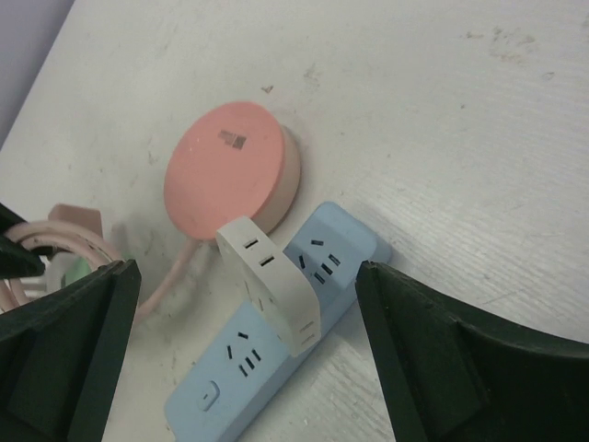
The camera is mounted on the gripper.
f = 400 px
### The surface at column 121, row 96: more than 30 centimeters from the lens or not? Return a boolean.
true

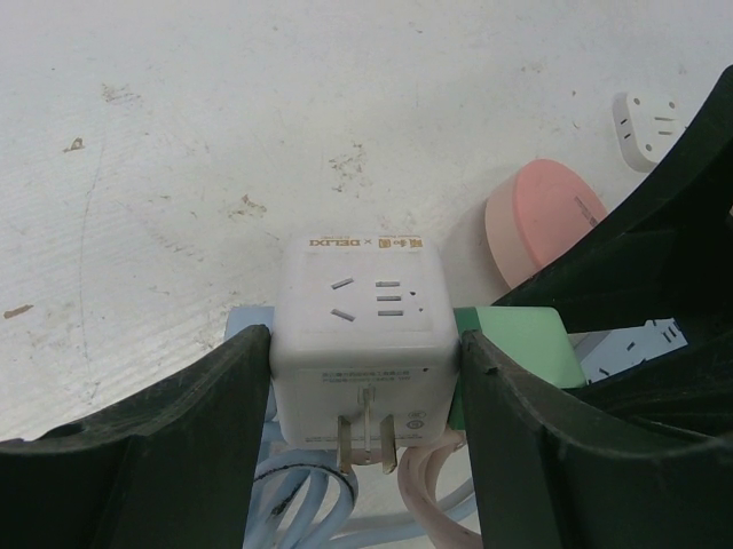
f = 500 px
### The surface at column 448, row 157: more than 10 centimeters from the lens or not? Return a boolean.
true

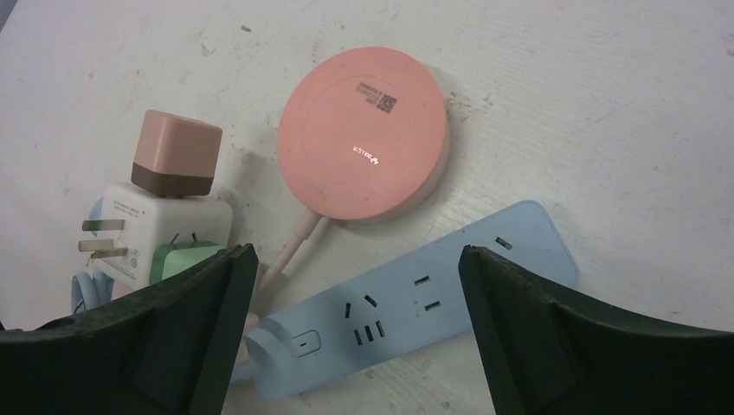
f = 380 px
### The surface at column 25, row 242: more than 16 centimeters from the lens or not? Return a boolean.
true

